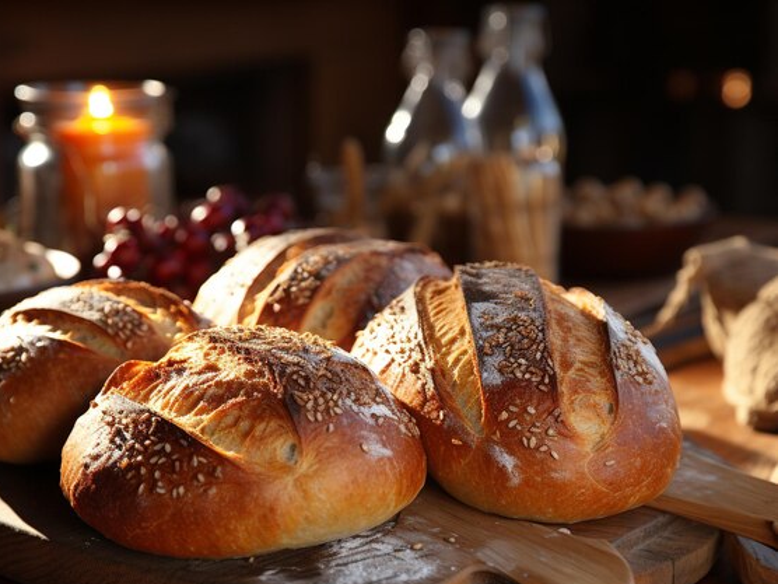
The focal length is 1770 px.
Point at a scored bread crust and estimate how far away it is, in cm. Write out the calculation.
Pixel: (241, 447)
Edge pixels: (62, 461), (417, 436)
Size in the image = sqrt((417 - 62)^2 + (461 - 436)^2) = 356 px
Actual size: about 16.4 cm
Distance = focal length * actual size / size in the image = 1770 * 16.4 / 356 = 81.5 cm
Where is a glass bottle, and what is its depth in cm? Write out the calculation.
Pixel: (428, 143)
Edge pixels: (423, 241), (434, 28)
Size in the image = sqrt((434 - 423)^2 + (241 - 28)^2) = 213 px
Actual size: about 16.1 cm
Distance = focal length * actual size / size in the image = 1770 * 16.1 / 213 = 133.8 cm
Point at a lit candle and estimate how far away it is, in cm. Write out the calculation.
Pixel: (101, 167)
Edge pixels: (87, 256), (109, 91)
Size in the image = sqrt((109 - 87)^2 + (256 - 91)^2) = 166 px
Actual size: about 11.4 cm
Distance = focal length * actual size / size in the image = 1770 * 11.4 / 166 = 121.6 cm
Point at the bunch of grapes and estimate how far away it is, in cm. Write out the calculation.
Pixel: (188, 238)
Edge pixels: (94, 265), (294, 209)
Size in the image = sqrt((294 - 94)^2 + (265 - 209)^2) = 208 px
Actual size: about 12.9 cm
Distance = focal length * actual size / size in the image = 1770 * 12.9 / 208 = 109.8 cm
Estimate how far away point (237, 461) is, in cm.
80.6
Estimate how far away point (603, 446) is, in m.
0.839
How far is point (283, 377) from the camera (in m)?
0.824
